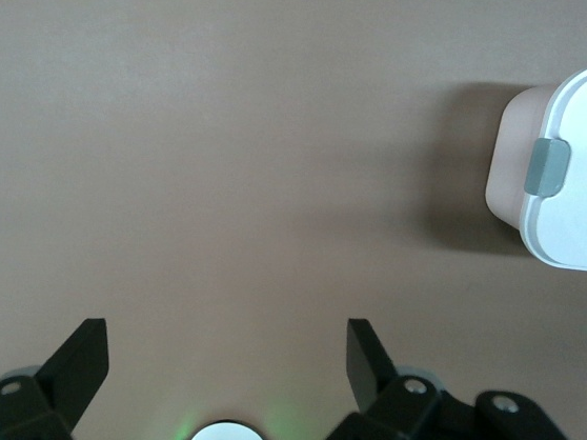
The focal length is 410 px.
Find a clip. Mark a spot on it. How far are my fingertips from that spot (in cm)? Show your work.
Where the fingertips would meet: at (228, 346), depth ≈ 16.4 cm
Clip: at (547, 165), depth ≈ 46.2 cm
Forward = object depth − fingertip depth = 46.2 − 16.4 = 29.8 cm
Right of the fingertips ≈ 34.6 cm
Down from the fingertips ≈ -9.2 cm
Total distance = √(forward² + right² + down²) = √(29.8² + 34.6² + (-9.2)²) = 46.6 cm
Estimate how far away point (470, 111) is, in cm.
59.6
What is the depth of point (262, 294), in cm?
66.9
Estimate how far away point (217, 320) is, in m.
0.682
